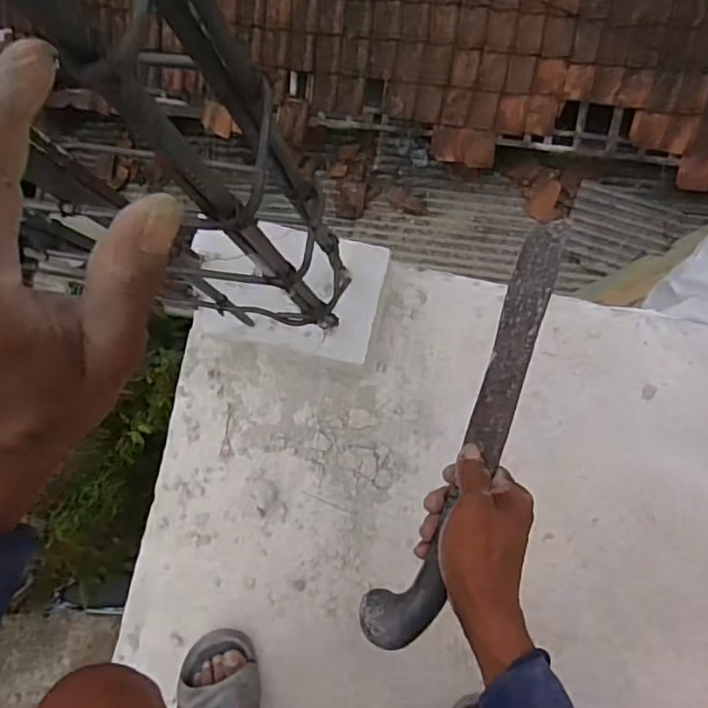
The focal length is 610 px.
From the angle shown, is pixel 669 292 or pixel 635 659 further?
pixel 669 292

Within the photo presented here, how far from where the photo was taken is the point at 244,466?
0.866 m

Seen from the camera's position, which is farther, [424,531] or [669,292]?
[669,292]

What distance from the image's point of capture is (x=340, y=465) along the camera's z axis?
0.843 meters

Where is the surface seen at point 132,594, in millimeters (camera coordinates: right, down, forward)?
(-315, 341, 867)

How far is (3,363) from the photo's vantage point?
19.5 cm

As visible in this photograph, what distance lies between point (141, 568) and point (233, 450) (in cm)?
21.0

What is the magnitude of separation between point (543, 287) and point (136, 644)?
730 millimetres

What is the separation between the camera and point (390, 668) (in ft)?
2.690

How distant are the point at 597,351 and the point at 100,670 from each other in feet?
2.236

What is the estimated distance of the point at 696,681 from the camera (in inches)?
30.07

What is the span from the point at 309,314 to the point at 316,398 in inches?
9.16

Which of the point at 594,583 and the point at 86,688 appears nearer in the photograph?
the point at 86,688

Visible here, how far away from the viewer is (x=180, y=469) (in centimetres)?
87.3

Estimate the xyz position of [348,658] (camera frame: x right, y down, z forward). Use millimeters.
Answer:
(-7, 416, 827)

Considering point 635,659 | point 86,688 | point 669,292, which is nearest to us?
point 86,688

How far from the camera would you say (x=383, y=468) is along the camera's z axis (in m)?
0.836

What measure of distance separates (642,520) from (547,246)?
18.52 inches

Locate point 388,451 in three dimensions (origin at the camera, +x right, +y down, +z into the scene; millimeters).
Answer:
(48, 134, 837)

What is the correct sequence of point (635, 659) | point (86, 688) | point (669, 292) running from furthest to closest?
1. point (669, 292)
2. point (635, 659)
3. point (86, 688)

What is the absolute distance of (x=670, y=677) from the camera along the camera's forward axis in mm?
770

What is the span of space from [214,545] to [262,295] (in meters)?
0.355

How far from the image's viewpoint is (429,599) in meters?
0.445
